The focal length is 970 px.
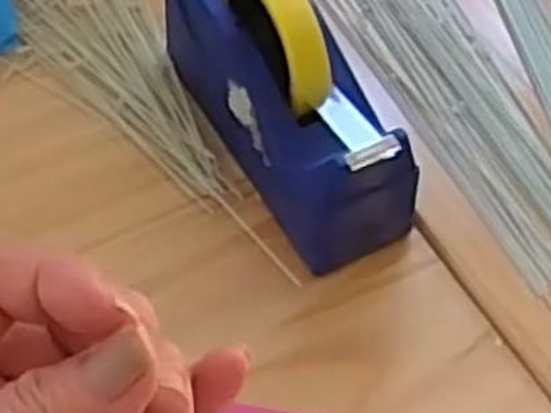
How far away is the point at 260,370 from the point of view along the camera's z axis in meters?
0.543

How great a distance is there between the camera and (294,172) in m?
0.555

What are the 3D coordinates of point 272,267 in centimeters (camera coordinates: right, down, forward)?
(-0.2, 3.5, 56.9)

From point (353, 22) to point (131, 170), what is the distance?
19.1cm

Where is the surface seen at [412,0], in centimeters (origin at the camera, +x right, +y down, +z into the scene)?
(9.8, -14.7, 68.8)

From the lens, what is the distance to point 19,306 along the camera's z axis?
0.239 meters

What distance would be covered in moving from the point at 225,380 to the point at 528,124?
423 mm

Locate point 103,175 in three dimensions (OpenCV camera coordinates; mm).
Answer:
(-110, -20, 615)

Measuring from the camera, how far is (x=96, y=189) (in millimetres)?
612

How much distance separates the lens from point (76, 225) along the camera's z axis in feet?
1.980

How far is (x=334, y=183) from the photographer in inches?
20.64

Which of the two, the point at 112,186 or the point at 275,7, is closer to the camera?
the point at 275,7

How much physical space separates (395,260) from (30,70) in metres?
0.278

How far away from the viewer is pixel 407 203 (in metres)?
0.559

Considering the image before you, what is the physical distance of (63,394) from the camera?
22.2 cm

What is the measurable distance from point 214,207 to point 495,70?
0.707 ft

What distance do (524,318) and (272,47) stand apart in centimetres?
21.2

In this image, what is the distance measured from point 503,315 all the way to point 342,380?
0.102 meters

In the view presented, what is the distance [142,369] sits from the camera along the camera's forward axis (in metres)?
0.224
